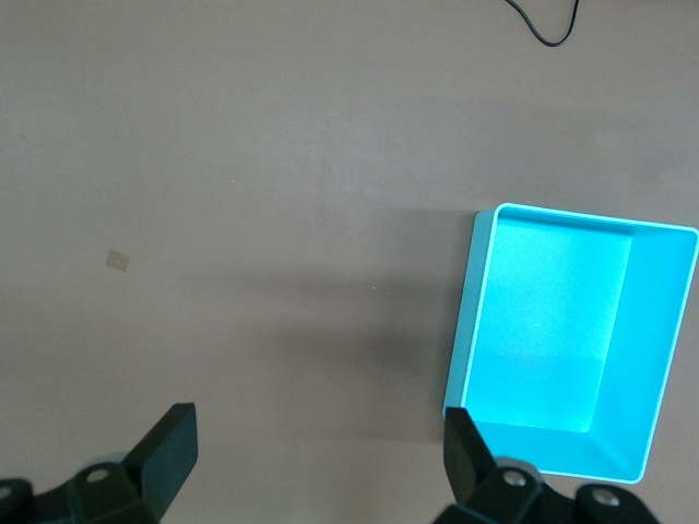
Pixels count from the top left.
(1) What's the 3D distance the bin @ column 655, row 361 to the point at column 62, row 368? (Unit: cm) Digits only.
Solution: 78.6
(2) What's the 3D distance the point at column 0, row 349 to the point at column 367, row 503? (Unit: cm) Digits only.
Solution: 57.0
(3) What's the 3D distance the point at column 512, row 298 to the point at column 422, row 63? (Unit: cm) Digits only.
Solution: 33.8
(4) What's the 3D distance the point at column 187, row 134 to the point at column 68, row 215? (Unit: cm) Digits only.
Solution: 19.7
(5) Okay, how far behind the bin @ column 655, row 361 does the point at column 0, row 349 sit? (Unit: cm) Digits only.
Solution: 7.7
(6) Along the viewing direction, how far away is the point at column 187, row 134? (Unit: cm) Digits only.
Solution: 55.4
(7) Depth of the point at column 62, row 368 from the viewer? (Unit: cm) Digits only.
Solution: 59.3
